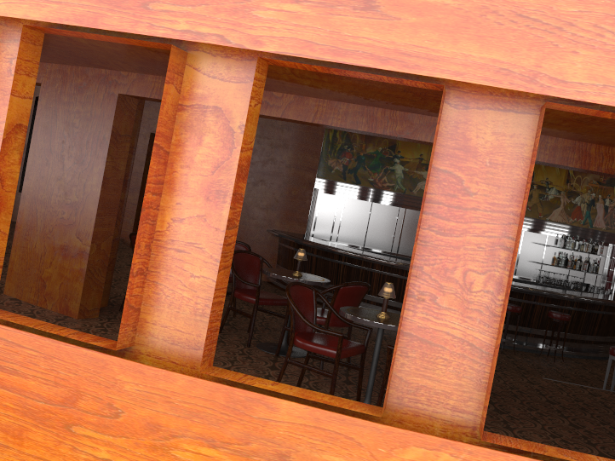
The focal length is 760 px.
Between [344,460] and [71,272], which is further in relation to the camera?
[71,272]

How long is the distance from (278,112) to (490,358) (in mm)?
3359

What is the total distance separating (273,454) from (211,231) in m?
1.05

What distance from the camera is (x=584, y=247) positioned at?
49.3ft

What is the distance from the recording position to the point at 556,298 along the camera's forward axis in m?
12.4

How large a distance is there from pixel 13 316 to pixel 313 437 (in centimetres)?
168

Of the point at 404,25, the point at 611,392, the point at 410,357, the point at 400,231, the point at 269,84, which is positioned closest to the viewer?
the point at 404,25

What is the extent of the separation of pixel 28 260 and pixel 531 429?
15.6 feet

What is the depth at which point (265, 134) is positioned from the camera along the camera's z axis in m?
15.0

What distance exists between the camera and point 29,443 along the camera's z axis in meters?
3.62

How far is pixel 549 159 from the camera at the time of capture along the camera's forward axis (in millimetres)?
5610

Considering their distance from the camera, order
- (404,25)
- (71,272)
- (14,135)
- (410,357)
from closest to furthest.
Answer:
(404,25), (410,357), (14,135), (71,272)

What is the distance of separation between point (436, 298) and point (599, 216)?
12.8 m

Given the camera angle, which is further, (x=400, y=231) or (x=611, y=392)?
(x=400, y=231)

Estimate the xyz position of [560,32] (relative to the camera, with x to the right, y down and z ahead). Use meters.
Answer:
(1.03, -0.80, 3.02)

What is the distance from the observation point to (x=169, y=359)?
12.0ft

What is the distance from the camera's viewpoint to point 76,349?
3550 millimetres

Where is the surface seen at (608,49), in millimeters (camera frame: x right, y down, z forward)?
(1215, -728, 2991)

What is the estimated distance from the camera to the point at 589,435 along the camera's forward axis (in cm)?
604

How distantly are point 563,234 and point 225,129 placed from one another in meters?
12.7

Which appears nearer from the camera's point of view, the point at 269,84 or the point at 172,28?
the point at 172,28

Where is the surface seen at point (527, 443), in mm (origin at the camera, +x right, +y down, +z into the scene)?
(946, 914, 3237)

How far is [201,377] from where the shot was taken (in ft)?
11.8
